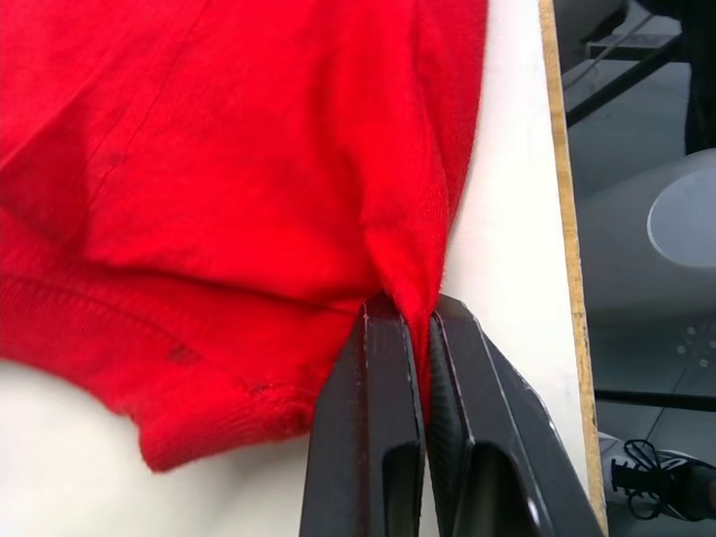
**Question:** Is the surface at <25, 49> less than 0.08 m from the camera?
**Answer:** no

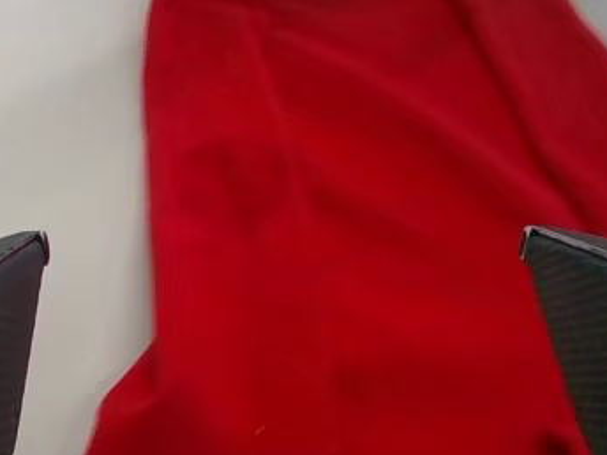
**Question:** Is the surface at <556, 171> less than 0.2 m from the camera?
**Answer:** no

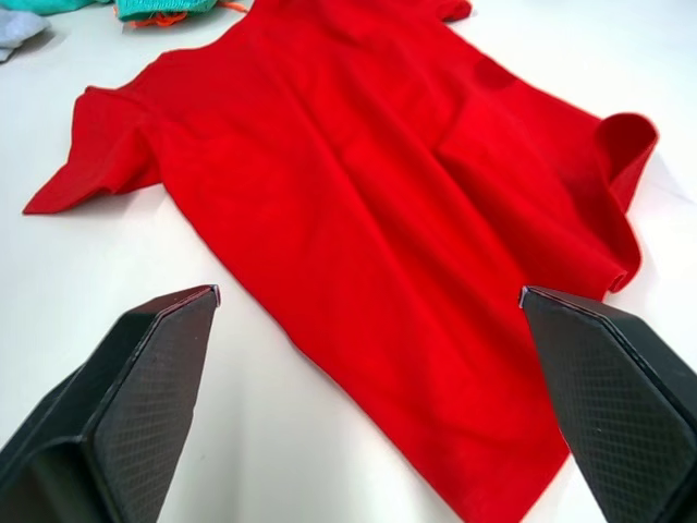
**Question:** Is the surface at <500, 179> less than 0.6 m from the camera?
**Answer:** yes

